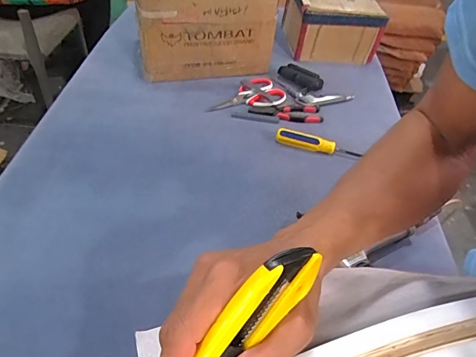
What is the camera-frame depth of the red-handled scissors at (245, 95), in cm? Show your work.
Opposite edges: (208, 109), (284, 102)
Actual size across the view: about 16.7 cm
Apparent size = sqrt((284 - 208)^2 + (109 - 102)^2) = 76 px
Focal length: about 390 px
Distance = focal length * actual size / apparent size = 390 * 16.7 / 76 = 85.7 cm
